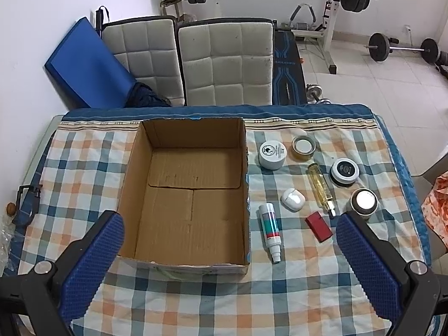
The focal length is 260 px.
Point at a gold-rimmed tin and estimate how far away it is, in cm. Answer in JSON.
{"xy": [303, 147], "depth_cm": 69.7}
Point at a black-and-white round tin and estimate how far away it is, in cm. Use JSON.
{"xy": [344, 171], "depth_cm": 63.2}
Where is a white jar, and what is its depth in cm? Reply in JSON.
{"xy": [272, 155], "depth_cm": 65.8}
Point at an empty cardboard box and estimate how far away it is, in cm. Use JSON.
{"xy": [185, 200], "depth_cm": 61.2}
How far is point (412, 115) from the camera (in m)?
1.795
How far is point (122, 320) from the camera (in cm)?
41.8
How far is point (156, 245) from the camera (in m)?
0.536
